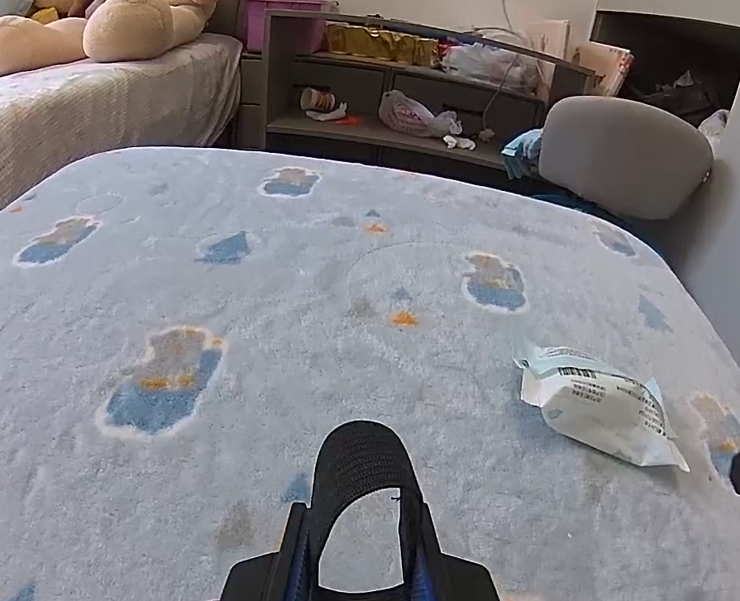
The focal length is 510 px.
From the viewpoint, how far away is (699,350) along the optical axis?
35.6 cm

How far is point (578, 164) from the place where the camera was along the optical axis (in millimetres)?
884

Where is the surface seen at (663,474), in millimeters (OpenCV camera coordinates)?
(164, 88, 236)

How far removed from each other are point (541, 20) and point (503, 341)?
1.76 m

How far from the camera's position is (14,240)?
35.4 centimetres

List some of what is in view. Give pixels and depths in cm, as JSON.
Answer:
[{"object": "blanket", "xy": [107, 305], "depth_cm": 29.1}]

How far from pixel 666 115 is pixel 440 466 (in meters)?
0.84

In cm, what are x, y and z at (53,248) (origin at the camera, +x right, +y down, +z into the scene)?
(-24.7, -5.3, 34.7)

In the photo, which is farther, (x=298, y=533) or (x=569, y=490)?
(x=569, y=490)

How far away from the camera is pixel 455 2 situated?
1596 mm

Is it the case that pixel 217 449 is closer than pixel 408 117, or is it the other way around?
pixel 217 449

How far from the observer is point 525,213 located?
523mm

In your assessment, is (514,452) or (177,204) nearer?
(514,452)

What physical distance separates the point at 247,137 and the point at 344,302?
4.256 ft

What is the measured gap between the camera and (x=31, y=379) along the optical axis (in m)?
0.23

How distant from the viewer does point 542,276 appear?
1.327ft

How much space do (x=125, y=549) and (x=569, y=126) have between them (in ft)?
3.00

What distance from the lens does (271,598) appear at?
7.6 cm
